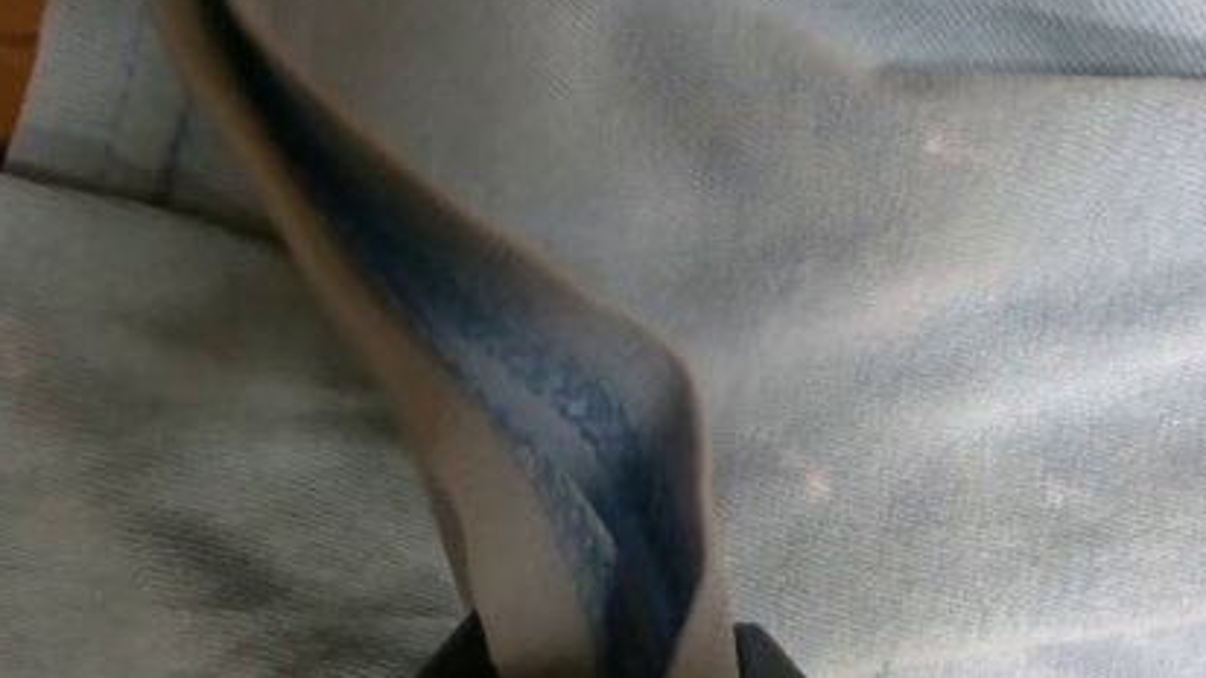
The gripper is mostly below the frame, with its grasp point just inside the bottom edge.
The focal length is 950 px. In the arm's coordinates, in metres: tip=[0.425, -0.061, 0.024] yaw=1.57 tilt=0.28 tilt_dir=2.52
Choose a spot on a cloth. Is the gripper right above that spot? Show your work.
Cloth: pixel (1064, 223)
Where the gripper would land: (581, 544)
Error right in the picture ≈ 0.061 m
Error up in the picture ≈ 0.040 m
Picture right, in the arm's axes = (cos(yaw), sin(yaw)) = (cos(1.57), sin(1.57)) = (0.001, 1.000)
Picture up, in the arm's axes = (-sin(yaw), cos(yaw)) = (-1.000, 0.001)
Move = error right · picture right + error up · picture up = 0.061 · (0.001, 1.000) + 0.040 · (-1.000, 0.001) = (-0.040, 0.061) m
Goal = tip + move = (0.425, -0.061) + (-0.040, 0.061) = (0.385, 0.000) m
Length of the move = √((-0.040)² + 0.061²) = 0.073 m
Lined up (within 0.02 m)? 0.073 ≥ 0.02, so no
